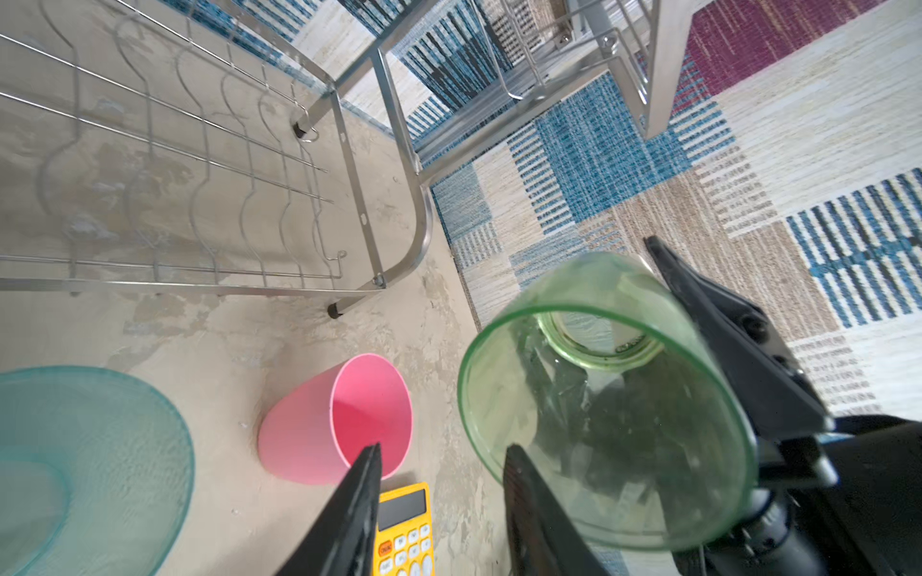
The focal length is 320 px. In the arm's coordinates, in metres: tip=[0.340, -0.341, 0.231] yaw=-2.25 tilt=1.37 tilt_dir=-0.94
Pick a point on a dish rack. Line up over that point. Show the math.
Dish rack: at (177, 190)
Going straight down, the gripper lands at: (140, 542)
Gap right in the image ≈ -0.097 m (as if seen from straight overhead; perspective puts the point's pixel right of the landing spot)
Gap up in the image ≈ 0.211 m
Image right, in the arm's axes = (cos(yaw), sin(yaw)) = (cos(-2.25), sin(-2.25)) = (-0.628, -0.778)
Image up, in the arm's axes = (-sin(yaw), cos(yaw)) = (0.778, -0.628)
Move = gap right × image right + gap up × image up = -0.097 × (-0.628, -0.778) + 0.211 × (0.778, -0.628) = (0.225, -0.057) m
Target = tip + move = (0.340, -0.341) + (0.225, -0.057) = (0.565, -0.398) m
Distance to move = √(0.225² + (-0.057)²) = 0.232 m
Lined up before moving (within 0.02 m)? 0.232 ≥ 0.02, so no
